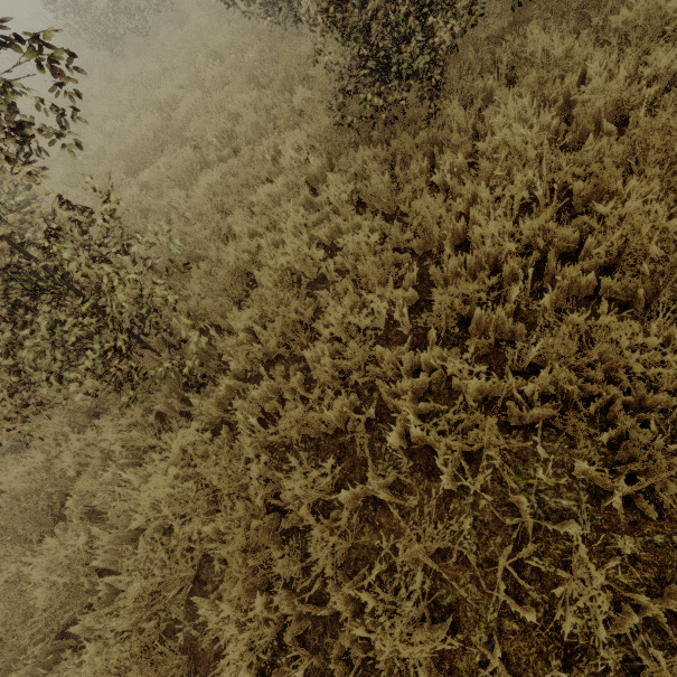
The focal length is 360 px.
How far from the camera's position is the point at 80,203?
777 cm

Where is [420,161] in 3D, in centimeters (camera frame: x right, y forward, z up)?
(101, 442, 217)

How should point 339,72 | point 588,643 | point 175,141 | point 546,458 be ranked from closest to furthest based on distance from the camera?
point 588,643
point 546,458
point 339,72
point 175,141

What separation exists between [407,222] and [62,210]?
130 inches

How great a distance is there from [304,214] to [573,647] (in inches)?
188

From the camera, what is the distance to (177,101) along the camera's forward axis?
8908mm

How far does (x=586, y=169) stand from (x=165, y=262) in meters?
5.05

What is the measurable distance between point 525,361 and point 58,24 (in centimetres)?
2512

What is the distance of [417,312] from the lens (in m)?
3.85

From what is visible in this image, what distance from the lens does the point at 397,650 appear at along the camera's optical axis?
7.78 ft

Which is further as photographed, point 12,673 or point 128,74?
point 128,74

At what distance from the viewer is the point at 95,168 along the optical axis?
8.61 m

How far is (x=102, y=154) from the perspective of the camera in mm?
8731

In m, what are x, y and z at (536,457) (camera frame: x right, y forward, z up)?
(1.57, 2.81, -0.94)

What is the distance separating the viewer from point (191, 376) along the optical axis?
3.43 m

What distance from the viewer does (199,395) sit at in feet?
13.7

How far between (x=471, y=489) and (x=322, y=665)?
1.73m

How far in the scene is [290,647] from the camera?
9.21 feet

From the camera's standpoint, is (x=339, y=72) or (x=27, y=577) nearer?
(x=27, y=577)

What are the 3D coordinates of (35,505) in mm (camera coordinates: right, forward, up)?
(-3492, 4138, -1922)

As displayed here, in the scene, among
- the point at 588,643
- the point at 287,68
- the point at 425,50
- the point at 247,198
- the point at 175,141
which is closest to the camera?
the point at 588,643

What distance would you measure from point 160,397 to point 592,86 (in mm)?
5974
